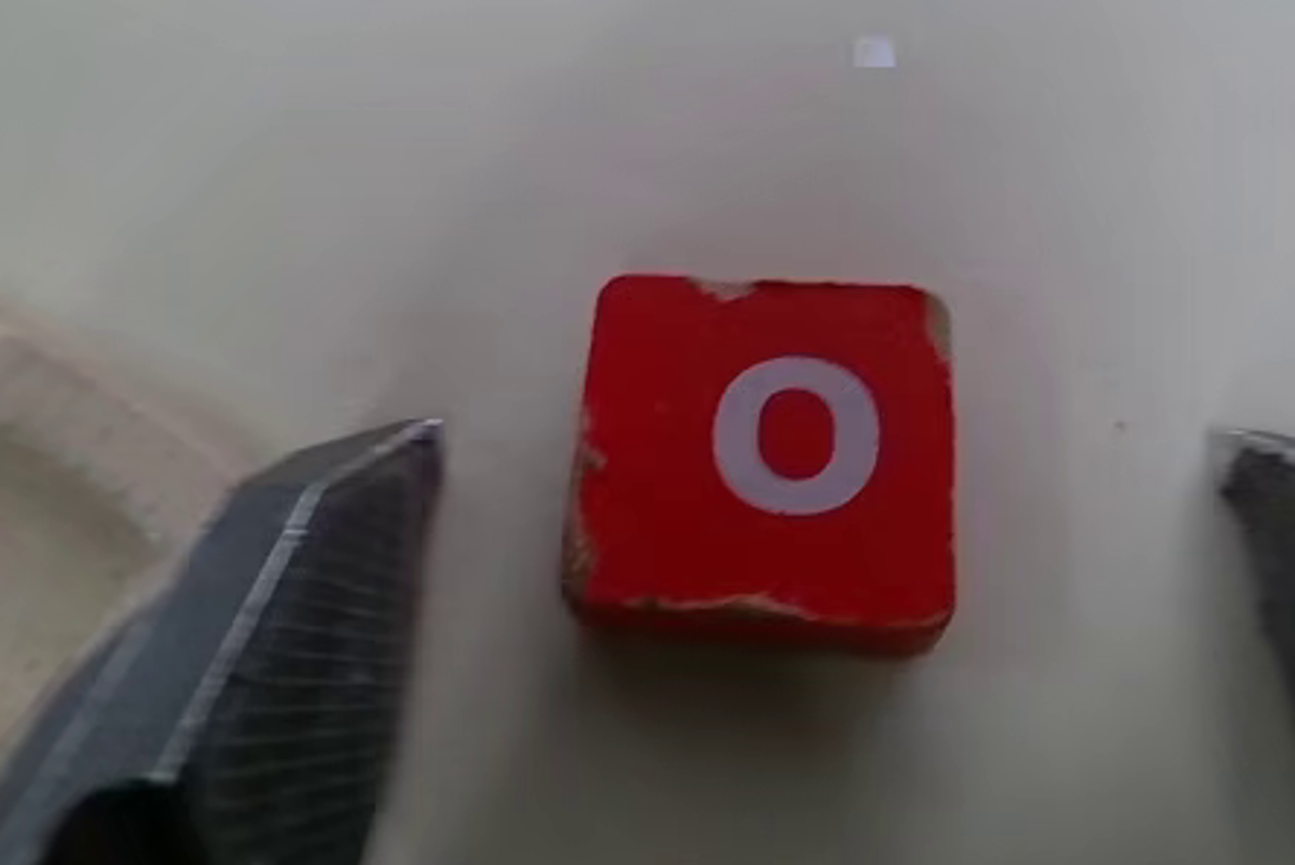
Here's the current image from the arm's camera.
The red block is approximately 29 mm in width.
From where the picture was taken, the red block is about 89 mm away.
